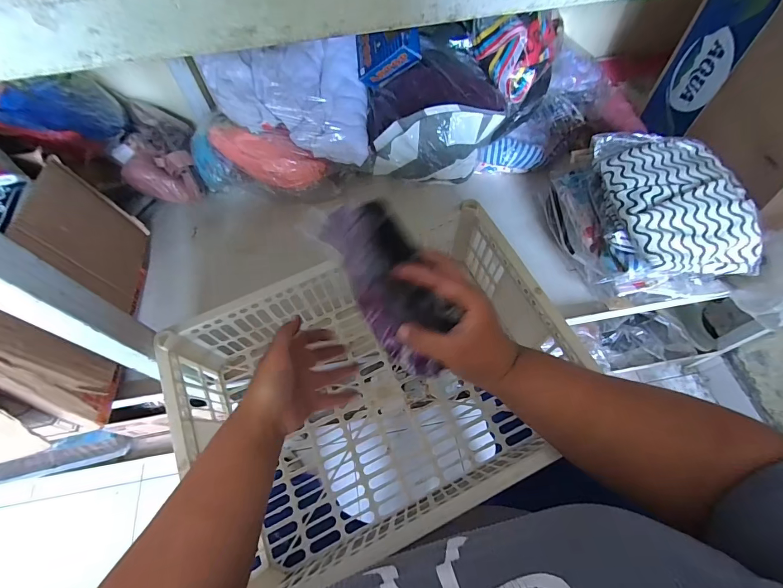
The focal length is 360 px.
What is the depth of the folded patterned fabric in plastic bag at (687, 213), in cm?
52.9
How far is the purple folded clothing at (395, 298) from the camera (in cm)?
31.5
